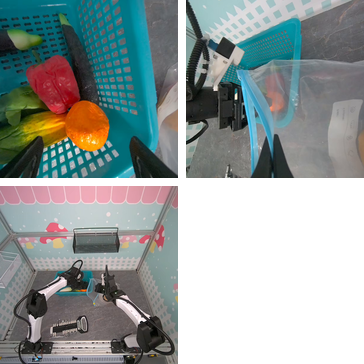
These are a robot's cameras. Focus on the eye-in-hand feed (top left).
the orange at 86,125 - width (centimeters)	5.6
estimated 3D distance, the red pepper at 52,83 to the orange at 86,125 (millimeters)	61
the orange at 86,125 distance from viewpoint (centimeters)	11.2
